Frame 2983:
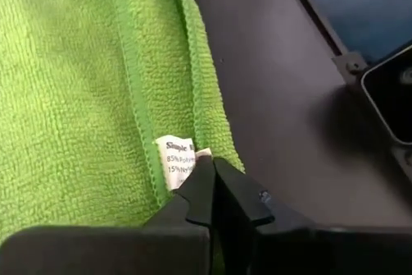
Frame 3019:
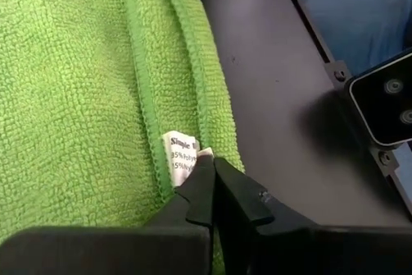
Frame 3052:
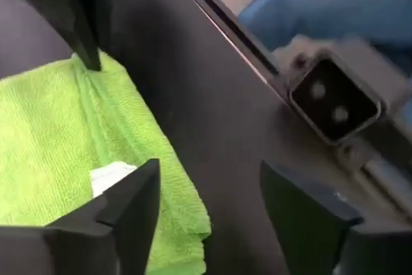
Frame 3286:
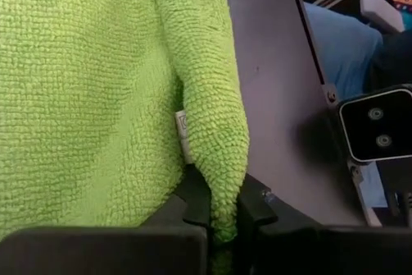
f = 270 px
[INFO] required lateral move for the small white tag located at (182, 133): left
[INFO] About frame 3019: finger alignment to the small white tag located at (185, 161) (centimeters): left: 1.1, up: 0.9
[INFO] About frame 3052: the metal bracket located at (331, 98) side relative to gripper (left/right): right
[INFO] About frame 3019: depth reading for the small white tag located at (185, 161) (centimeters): 10.1
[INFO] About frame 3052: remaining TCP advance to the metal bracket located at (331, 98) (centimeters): 4.2
